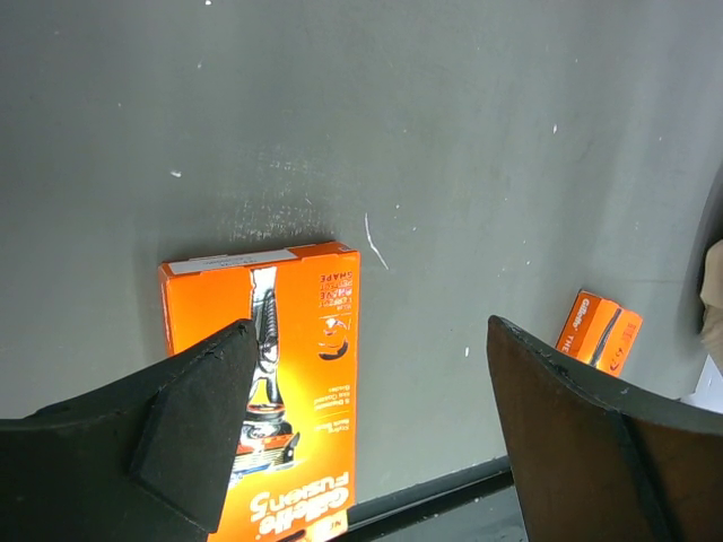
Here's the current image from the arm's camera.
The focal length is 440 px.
| sideways offset of the box at (292, 479) from fingertips | Left by 4.6 centimeters. |
| the box at (292, 479) depth from viewpoint | 26.0 centimeters. |
